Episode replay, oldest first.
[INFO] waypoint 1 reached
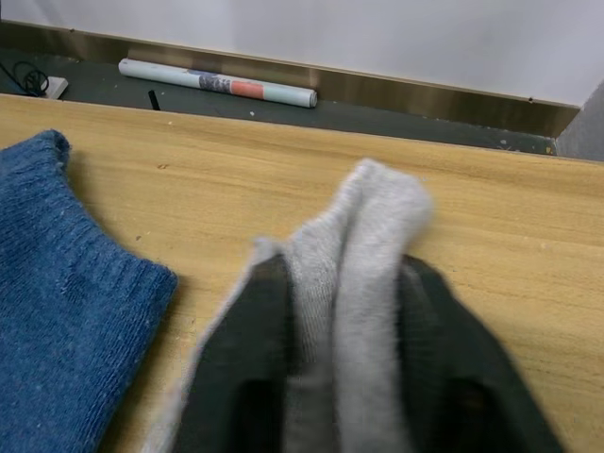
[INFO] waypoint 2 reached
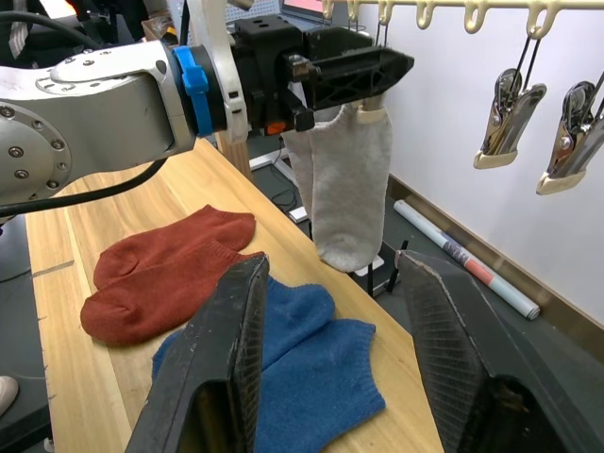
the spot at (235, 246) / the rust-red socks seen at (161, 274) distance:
3.3 inches
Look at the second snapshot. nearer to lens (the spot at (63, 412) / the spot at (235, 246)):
the spot at (63, 412)
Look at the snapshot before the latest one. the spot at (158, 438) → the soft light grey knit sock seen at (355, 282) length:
2.5 inches
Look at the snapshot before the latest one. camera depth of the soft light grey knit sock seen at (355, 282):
3.5 inches
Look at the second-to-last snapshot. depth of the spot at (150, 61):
39.2 inches
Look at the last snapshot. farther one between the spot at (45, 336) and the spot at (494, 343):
the spot at (45, 336)
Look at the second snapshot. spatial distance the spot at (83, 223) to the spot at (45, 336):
6.8 inches
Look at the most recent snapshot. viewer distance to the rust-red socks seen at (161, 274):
15.5 inches
